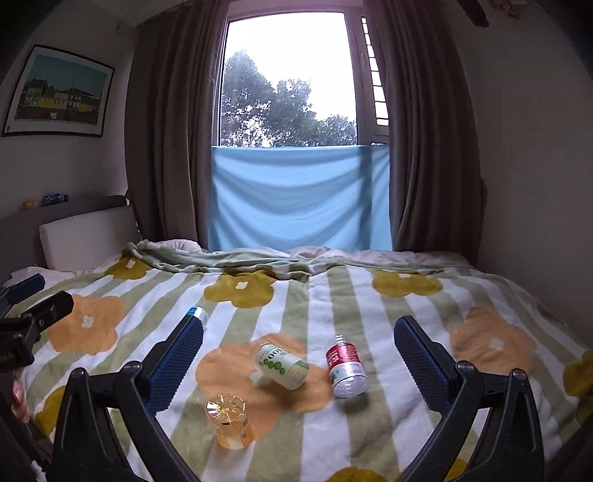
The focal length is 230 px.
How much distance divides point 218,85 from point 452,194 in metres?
1.530

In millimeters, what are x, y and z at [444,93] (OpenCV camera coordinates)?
(847, -907, 859)

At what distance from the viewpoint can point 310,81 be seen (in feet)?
3.654

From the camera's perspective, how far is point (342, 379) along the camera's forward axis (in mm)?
327

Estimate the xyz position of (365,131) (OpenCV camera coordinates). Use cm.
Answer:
(40.6, -70.8, 116.5)

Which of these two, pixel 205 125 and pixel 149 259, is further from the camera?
pixel 205 125

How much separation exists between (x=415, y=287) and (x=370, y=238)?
0.724m

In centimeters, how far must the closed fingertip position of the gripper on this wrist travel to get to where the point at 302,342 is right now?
41.7

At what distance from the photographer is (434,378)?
65mm

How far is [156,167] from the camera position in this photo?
3.436ft

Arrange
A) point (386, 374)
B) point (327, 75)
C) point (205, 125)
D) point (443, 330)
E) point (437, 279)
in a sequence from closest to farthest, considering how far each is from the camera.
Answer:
point (386, 374)
point (443, 330)
point (437, 279)
point (205, 125)
point (327, 75)

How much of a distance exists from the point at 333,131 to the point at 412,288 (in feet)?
3.331

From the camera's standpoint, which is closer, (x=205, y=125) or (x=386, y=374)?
(x=386, y=374)

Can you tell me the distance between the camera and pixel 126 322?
505mm

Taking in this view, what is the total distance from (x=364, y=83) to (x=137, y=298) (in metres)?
1.580

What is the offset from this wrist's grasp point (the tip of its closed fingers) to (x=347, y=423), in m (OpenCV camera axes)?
(0.079, 0.233, 0.149)

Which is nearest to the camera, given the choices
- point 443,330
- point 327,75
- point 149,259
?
point 443,330

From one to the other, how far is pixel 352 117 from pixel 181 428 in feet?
5.035

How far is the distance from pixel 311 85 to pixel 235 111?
0.494 m

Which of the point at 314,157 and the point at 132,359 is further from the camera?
the point at 314,157

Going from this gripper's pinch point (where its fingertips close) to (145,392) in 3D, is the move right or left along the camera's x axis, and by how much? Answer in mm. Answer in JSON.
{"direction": "left", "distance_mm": 56}

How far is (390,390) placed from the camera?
0.334 meters

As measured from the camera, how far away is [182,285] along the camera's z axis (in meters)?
0.743

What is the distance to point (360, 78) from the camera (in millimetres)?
1062

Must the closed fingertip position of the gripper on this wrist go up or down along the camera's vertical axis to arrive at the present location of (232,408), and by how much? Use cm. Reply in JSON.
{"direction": "down", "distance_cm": 18.0}

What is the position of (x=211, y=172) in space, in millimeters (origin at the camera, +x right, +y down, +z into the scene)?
(-477, -447, 1165)

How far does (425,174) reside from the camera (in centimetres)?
100.9
